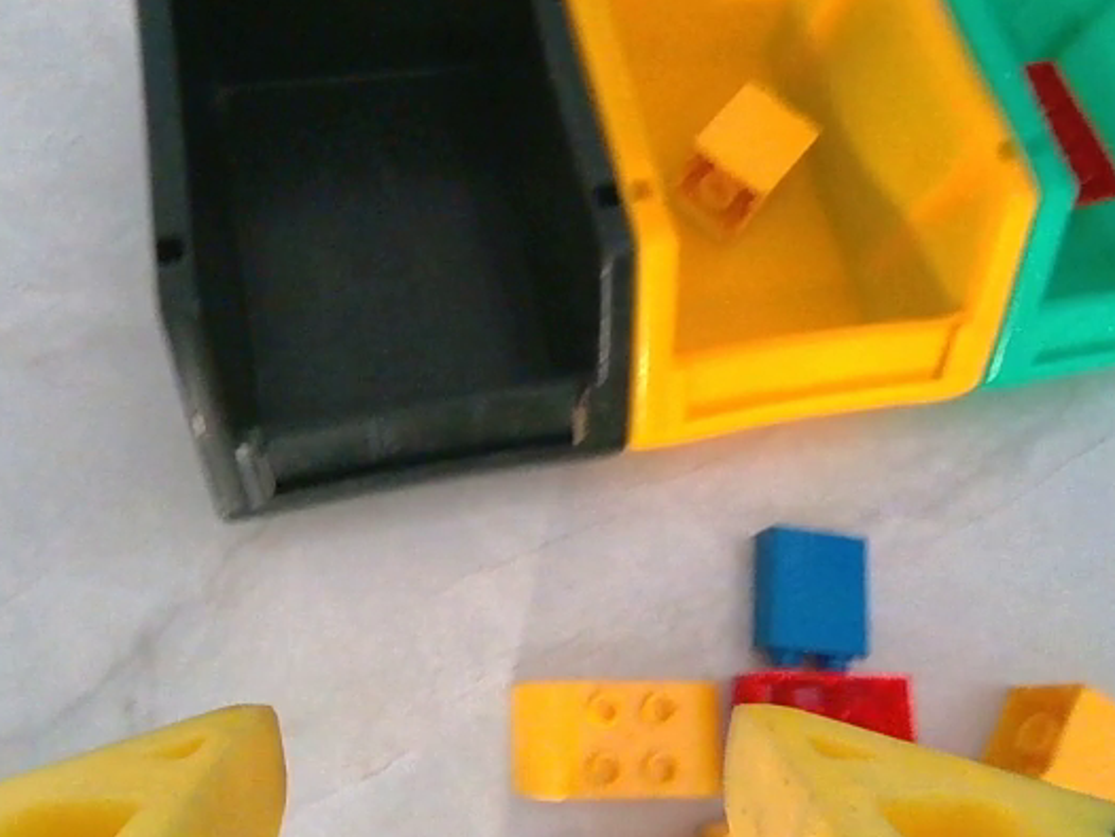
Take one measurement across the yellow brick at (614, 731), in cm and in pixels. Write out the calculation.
Physical span ≈ 3.2 cm
Opposite edges: (614, 681), (614, 799)
Span in pixels = 799 - 681 = 118 px
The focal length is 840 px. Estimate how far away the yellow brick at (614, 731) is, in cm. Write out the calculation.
Distance = focal length · physical span / span in pixels = 840 · 3.2 / 118 = 22.8 cm
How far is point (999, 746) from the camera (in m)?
0.259
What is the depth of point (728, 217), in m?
0.301
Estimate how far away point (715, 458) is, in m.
0.286
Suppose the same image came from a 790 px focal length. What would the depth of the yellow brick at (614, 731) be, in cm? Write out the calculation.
Distance = focal length · physical span / span in pixels = 790 · 3.2 / 118 = 21.4 cm
